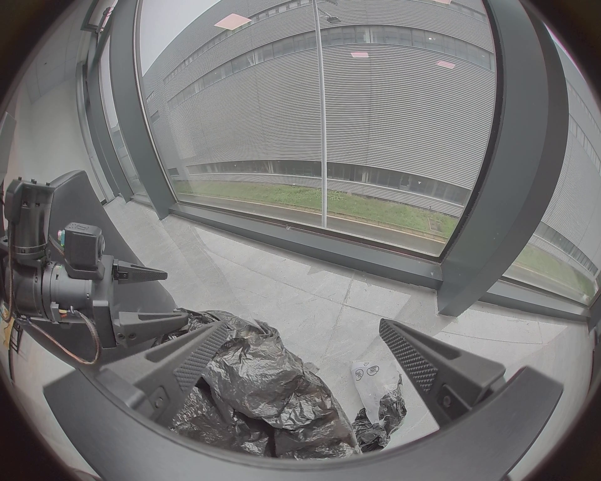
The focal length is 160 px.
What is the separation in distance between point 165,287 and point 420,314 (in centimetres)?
78.8

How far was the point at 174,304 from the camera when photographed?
36.6 cm

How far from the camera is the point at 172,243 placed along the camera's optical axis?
64.2cm

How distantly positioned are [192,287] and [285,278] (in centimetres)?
30.7

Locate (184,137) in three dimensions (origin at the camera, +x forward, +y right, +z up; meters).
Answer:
(0.564, -0.521, 0.473)

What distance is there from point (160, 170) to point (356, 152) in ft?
3.449

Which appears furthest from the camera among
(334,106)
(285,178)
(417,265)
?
(285,178)

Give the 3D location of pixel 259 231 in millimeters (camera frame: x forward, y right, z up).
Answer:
(570, -143, 37)

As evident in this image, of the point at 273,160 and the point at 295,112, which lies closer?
the point at 295,112

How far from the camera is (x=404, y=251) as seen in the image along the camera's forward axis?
0.427m

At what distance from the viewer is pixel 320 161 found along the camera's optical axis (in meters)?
0.414

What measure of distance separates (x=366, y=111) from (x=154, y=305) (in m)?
0.634

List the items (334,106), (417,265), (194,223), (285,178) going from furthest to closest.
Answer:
(194,223) → (285,178) → (417,265) → (334,106)

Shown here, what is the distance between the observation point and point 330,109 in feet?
1.047

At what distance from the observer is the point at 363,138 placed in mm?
330

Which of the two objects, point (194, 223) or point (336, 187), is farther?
point (194, 223)

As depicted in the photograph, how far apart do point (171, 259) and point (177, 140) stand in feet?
1.848

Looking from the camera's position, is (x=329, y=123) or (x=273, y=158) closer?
(x=329, y=123)

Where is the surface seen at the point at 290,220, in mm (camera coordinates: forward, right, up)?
(578, -31, 76)

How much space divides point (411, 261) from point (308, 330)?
13.23 inches

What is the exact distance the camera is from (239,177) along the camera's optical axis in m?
0.577

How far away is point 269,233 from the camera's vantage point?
55.3 cm

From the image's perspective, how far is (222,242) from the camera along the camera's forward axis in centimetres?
61.4
